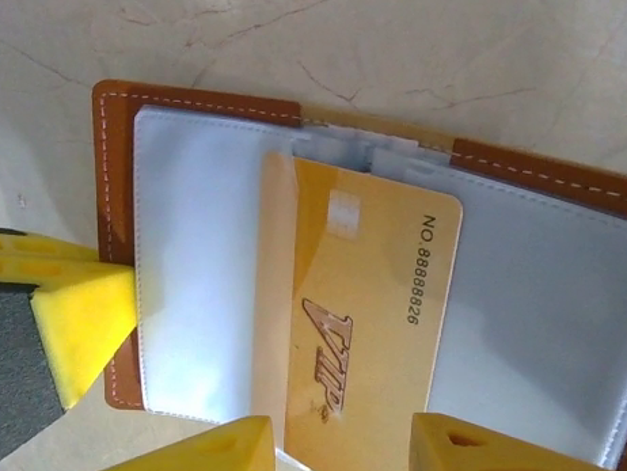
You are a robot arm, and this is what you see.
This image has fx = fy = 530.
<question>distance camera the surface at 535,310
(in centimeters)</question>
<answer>Around 9.9 cm</answer>
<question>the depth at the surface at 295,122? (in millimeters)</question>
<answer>Around 128 mm</answer>
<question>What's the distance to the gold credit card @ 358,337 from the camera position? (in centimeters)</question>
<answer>Around 12.5 cm</answer>
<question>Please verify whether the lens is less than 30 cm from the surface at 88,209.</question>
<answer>Yes</answer>
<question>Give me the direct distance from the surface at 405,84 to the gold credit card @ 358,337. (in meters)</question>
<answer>Around 0.059 m</answer>
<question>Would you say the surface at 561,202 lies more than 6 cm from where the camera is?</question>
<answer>Yes</answer>
